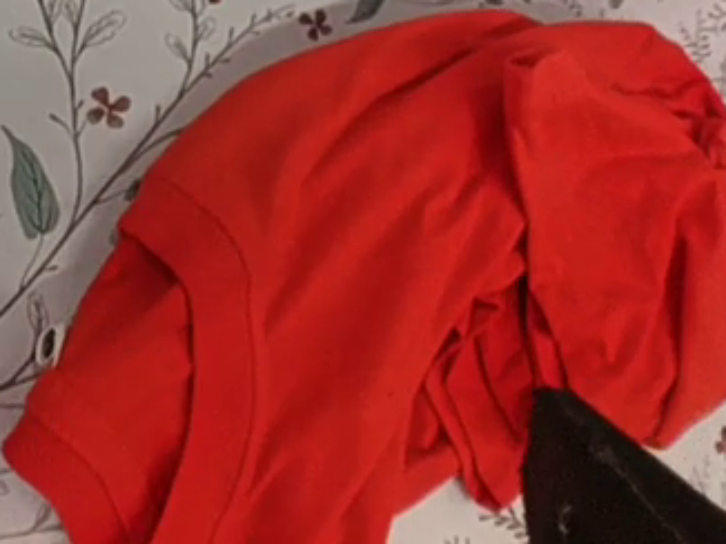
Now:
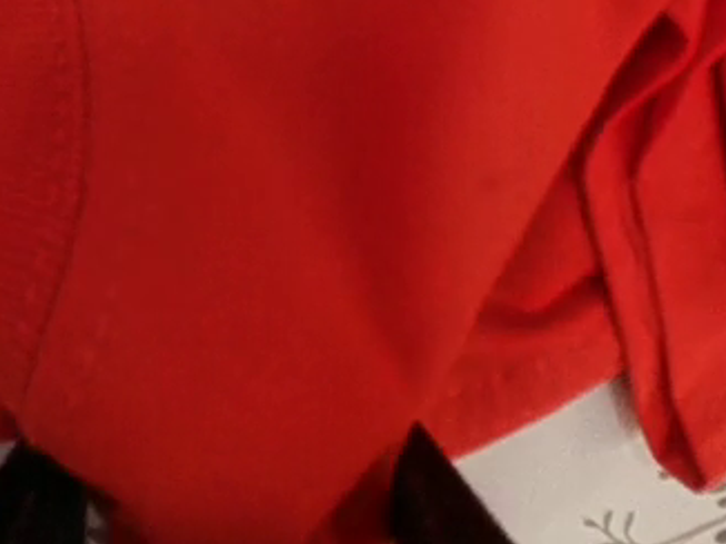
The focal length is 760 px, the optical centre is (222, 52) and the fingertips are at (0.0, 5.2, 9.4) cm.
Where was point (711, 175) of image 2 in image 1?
[477, 379]
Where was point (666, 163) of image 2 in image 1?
[458, 377]
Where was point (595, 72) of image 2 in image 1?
[429, 351]
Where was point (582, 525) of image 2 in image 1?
out of view
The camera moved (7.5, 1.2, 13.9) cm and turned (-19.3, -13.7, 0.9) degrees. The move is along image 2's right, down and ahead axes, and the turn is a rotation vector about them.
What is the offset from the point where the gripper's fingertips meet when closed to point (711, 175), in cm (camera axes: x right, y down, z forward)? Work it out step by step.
In image 1: (477, 379)
Lens distortion: too large to triangulate
Estimated depth ≈ 9.4 cm
Right of the camera ≈ 7.1 cm
Down from the camera ≈ 1.8 cm
From the fingertips = (right, down, depth) - fingertips = (7.1, 1.8, 9.4) - (0.0, 5.2, 9.4) = (7.1, -3.4, 0.0) cm
If I closed now, would that point be between the fingertips? no
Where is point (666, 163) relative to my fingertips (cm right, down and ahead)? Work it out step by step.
In image 1: (458, 377)
Lens distortion: too large to triangulate
Estimated depth ≈ 9.3 cm
Right of the camera ≈ 6.2 cm
Down from the camera ≈ 1.5 cm
From the fingertips = (right, down, depth) - fingertips = (6.2, 1.5, 9.3) - (0.0, 5.2, 9.4) = (6.2, -3.7, -0.1) cm
If I closed now, would that point be between the fingertips? no
